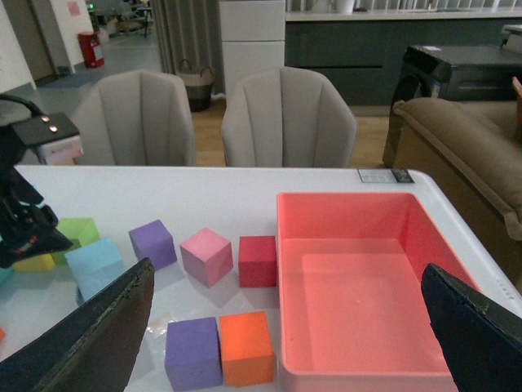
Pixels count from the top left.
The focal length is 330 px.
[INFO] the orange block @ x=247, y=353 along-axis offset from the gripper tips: 6.2 inches
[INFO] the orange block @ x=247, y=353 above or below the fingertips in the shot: below
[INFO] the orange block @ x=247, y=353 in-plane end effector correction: 1.0 inches left / 10.5 inches down
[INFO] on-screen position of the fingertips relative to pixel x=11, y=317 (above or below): above
